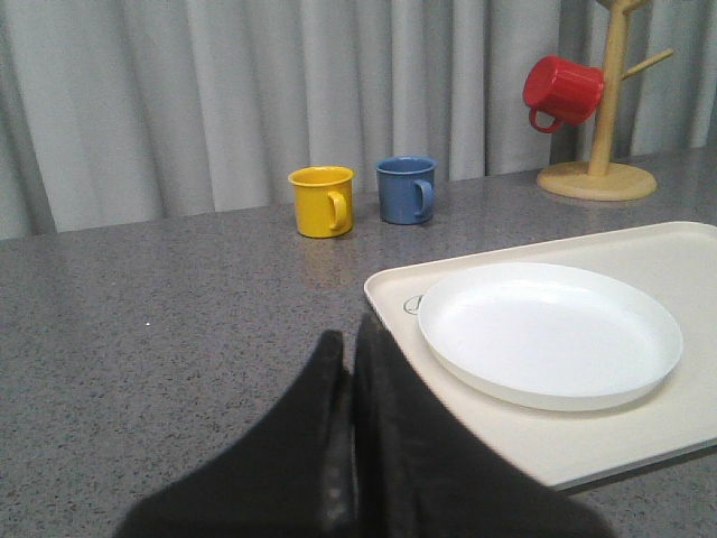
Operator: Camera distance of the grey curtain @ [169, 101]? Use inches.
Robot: 27.6
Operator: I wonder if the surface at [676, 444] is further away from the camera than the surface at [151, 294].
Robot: No.
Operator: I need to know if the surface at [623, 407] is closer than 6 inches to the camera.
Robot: No.
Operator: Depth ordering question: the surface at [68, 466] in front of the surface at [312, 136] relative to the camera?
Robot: Yes.
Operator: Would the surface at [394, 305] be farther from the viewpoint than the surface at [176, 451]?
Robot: Yes.
